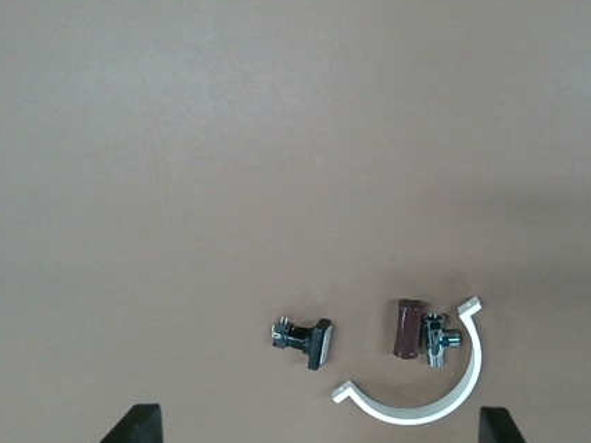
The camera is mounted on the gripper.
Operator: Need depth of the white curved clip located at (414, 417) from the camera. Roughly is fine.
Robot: Depth: 60 cm.
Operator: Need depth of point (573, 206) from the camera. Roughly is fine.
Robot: Depth: 55 cm.
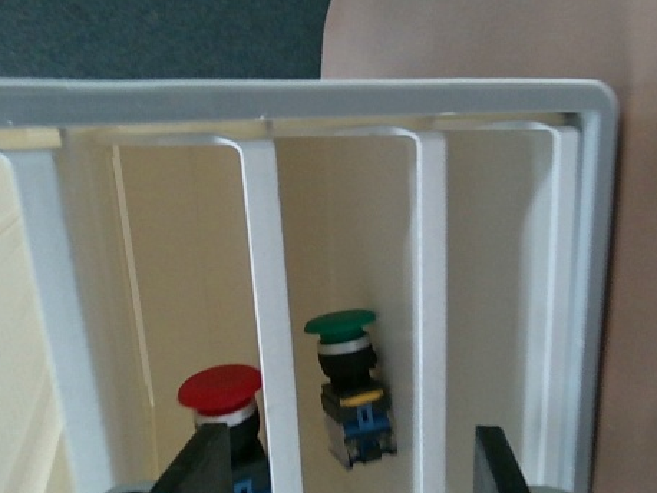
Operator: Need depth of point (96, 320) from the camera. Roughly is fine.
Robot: Depth: 20 cm.
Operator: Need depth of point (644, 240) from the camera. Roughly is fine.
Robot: Depth: 22 cm.
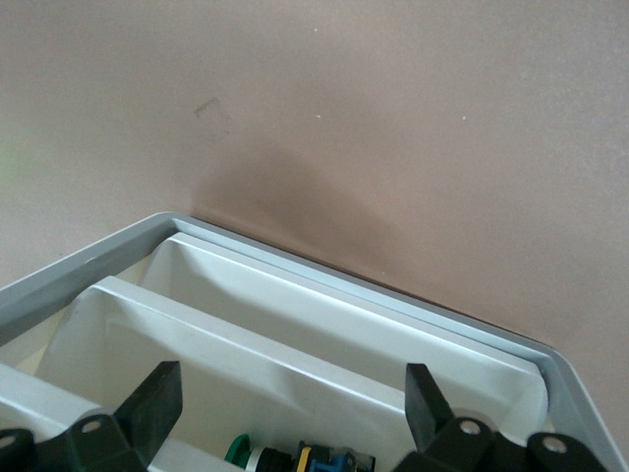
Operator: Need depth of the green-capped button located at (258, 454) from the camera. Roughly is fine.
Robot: Depth: 20 cm.
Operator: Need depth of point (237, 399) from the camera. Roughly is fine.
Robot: Depth: 20 cm.
